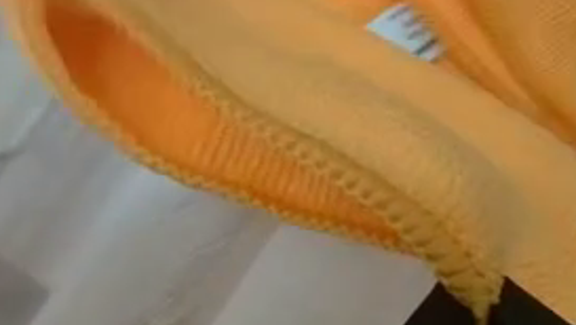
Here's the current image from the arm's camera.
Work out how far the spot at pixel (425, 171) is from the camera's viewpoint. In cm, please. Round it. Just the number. 11
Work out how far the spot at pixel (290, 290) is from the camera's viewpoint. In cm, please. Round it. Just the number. 21
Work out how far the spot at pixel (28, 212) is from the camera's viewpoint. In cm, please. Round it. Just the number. 22
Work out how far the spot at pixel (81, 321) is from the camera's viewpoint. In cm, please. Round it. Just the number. 21
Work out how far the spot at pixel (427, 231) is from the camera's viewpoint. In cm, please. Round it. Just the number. 10
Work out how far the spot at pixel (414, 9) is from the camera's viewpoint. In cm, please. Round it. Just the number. 21
